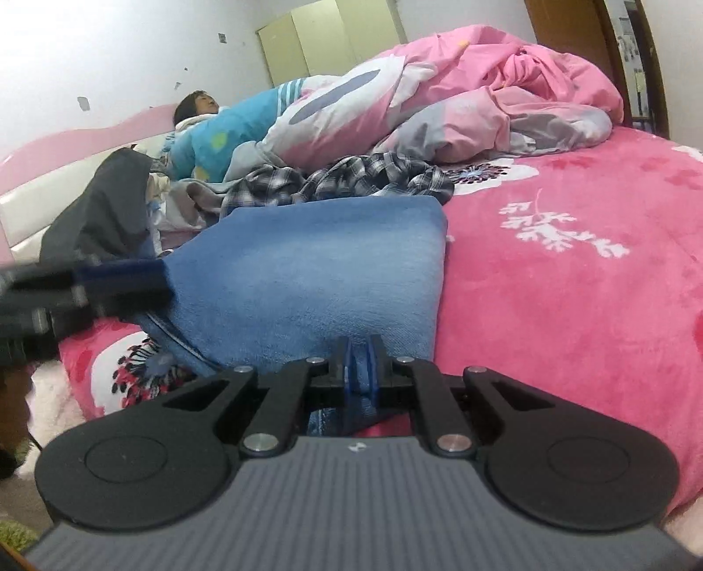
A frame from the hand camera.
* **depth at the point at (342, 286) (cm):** 18
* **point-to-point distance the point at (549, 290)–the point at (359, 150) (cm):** 62
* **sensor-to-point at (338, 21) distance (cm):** 187
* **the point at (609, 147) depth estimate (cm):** 51
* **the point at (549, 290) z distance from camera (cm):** 18
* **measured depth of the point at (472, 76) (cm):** 71
